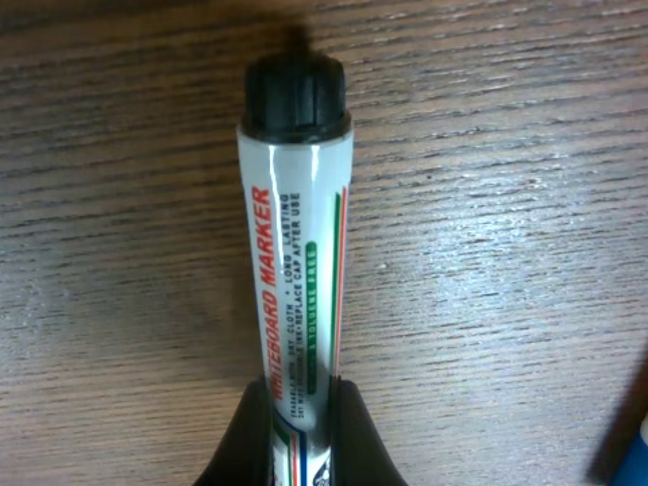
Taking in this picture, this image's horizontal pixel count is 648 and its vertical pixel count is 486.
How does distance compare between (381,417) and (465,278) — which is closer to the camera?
(465,278)

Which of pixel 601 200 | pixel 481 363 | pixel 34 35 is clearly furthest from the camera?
pixel 481 363

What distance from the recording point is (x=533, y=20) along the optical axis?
0.065 meters

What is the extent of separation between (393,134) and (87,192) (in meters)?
0.053

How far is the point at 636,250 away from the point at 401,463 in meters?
0.082

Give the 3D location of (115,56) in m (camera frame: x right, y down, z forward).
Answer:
(-0.031, -0.027, 0.063)

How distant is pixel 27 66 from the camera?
62 mm

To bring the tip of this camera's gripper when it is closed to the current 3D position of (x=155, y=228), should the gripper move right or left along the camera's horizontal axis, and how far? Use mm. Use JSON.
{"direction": "left", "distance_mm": 26}

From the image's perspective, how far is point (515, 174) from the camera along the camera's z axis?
0.079 m

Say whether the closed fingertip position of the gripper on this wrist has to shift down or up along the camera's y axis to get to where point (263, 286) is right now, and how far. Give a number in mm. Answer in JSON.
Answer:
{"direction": "up", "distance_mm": 27}

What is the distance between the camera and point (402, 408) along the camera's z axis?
0.112 meters

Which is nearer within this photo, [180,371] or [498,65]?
[498,65]

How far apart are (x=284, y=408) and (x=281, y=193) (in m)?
0.043

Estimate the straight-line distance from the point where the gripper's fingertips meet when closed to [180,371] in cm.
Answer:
2.9

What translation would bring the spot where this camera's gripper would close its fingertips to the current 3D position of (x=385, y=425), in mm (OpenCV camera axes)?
(21, 14, 21)

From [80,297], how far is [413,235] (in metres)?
0.067

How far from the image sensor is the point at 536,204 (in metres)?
0.082

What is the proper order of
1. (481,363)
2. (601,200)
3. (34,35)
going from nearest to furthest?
(34,35) < (601,200) < (481,363)

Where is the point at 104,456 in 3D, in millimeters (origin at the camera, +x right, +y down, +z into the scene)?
(-59, 57, 114)

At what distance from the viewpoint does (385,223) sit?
8.2cm

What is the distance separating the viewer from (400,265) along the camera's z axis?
88mm

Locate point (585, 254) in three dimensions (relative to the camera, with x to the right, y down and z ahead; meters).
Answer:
(0.052, 0.002, 0.090)

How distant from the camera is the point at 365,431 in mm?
69

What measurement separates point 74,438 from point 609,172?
0.134 metres

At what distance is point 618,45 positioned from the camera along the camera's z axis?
68 millimetres

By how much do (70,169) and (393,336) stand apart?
0.235 feet

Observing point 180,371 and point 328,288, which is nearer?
point 328,288
